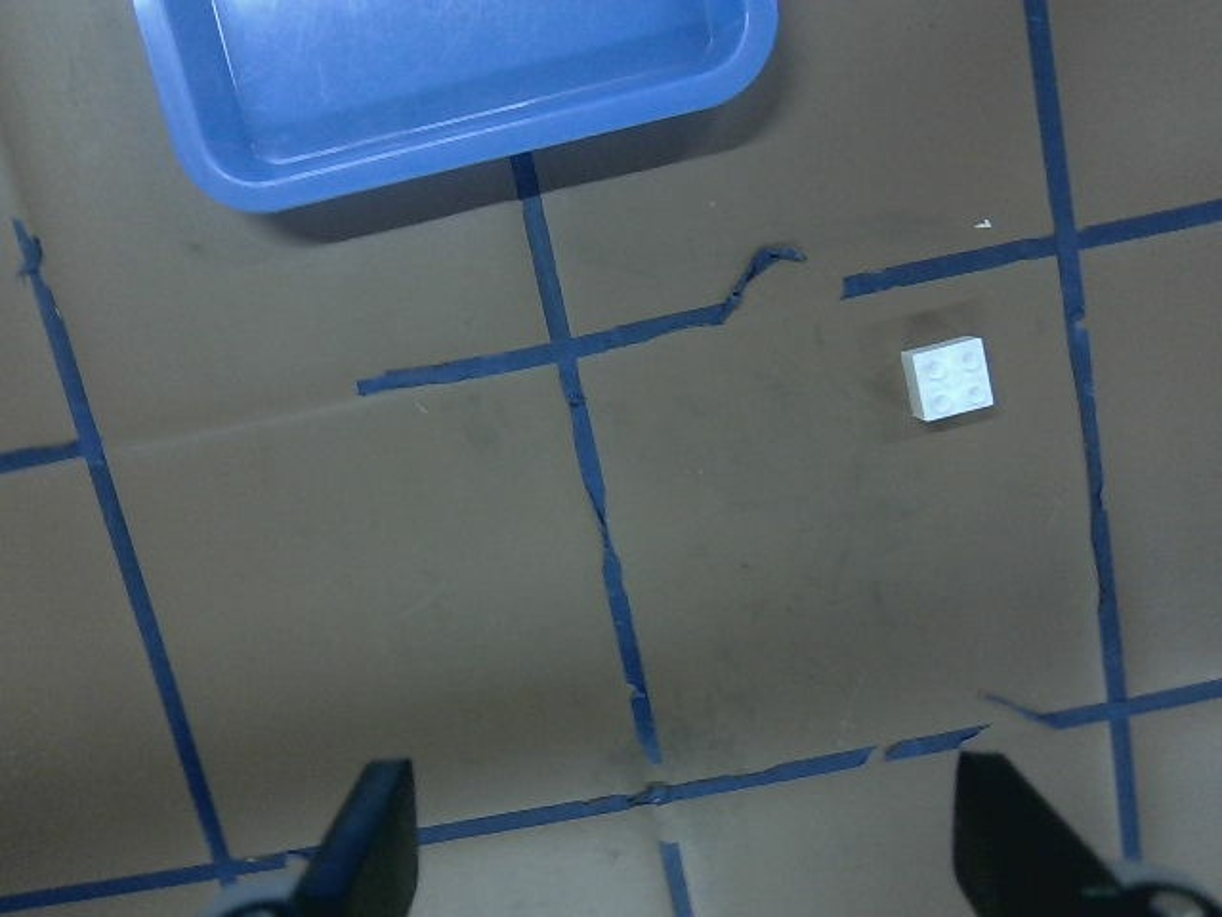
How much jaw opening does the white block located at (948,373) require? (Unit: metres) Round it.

Close to 0.04 metres.

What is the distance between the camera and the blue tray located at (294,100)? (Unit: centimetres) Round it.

The blue tray located at (294,100) sits about 41 centimetres away.

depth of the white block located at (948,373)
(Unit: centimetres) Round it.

It's roughly 41 centimetres from the lens.

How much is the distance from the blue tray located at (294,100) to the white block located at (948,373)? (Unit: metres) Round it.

It comes to 0.32 metres.

